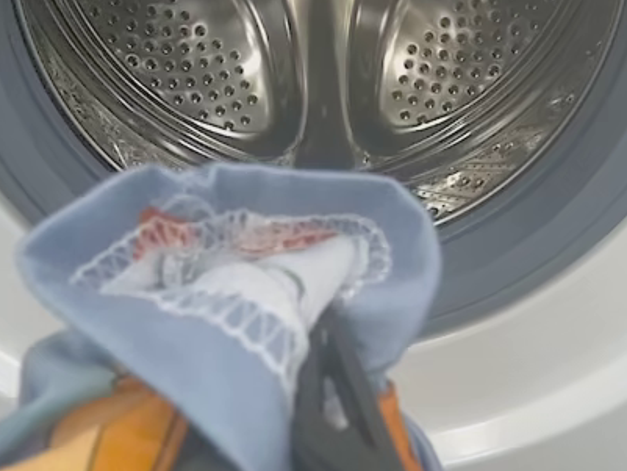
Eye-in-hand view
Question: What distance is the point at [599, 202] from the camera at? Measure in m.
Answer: 0.346 metres.

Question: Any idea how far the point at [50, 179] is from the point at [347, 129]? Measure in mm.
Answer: 366 millimetres.

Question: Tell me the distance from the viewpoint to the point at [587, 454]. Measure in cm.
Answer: 40.7 centimetres.

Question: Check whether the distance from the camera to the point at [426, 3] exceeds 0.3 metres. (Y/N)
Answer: Y.

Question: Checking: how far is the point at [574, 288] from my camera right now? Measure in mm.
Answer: 373 millimetres.

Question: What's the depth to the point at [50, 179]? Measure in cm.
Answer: 33.1 centimetres.

